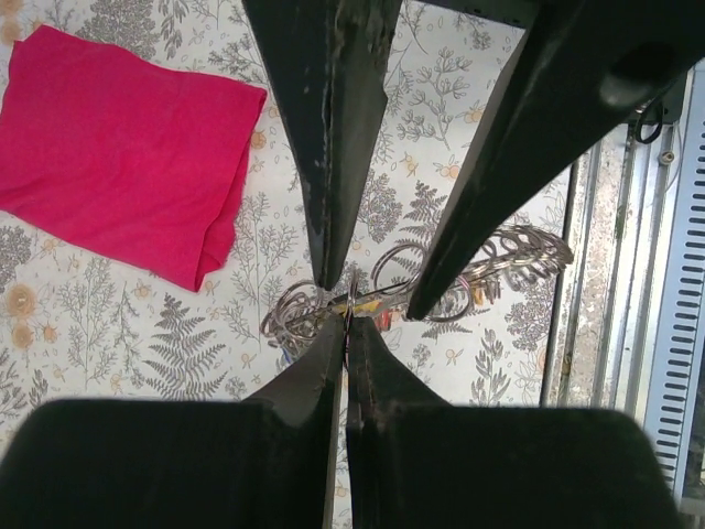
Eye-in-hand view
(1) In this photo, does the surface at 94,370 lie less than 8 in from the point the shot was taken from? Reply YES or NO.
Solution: NO
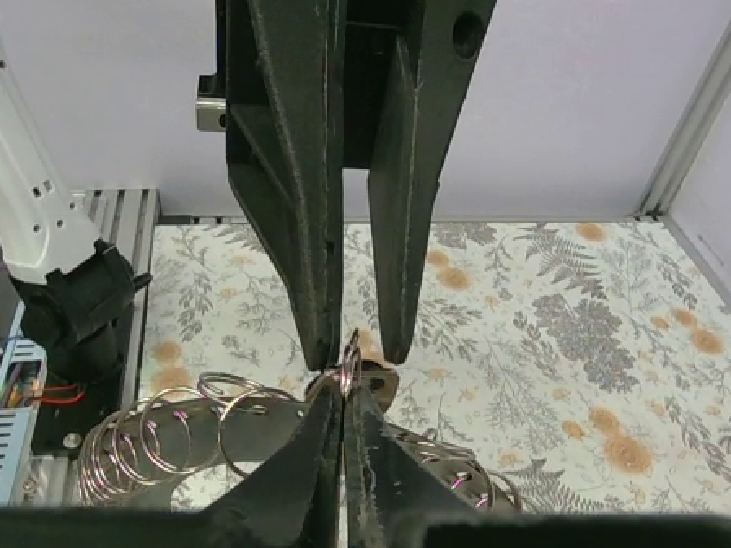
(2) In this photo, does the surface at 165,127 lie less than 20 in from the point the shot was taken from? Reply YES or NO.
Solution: NO
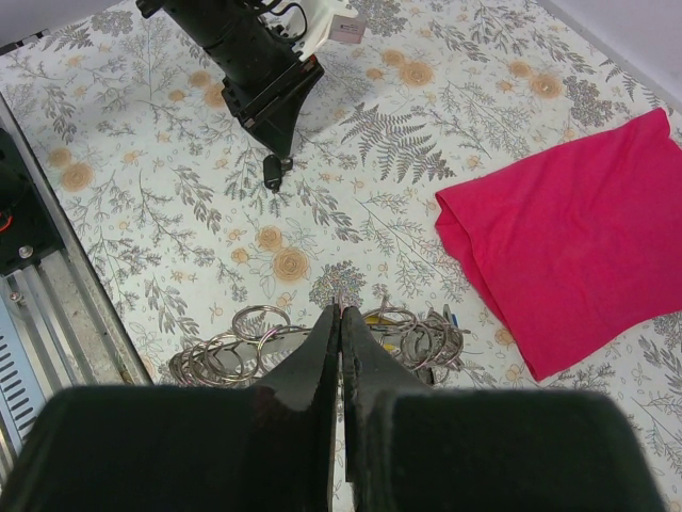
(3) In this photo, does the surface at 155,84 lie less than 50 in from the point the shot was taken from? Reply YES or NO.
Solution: YES
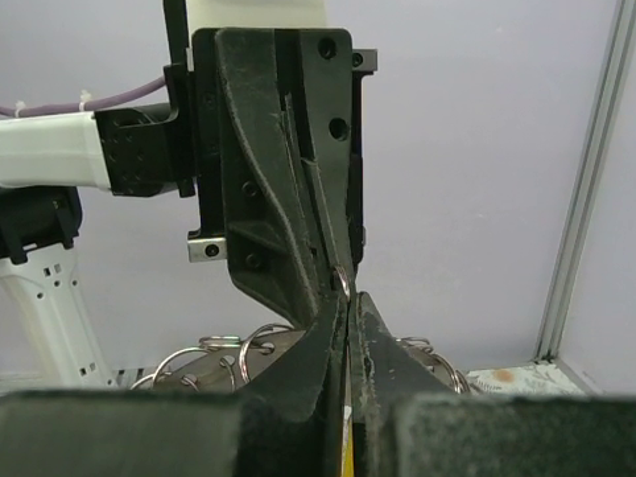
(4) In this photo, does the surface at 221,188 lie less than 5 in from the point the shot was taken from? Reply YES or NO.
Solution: NO
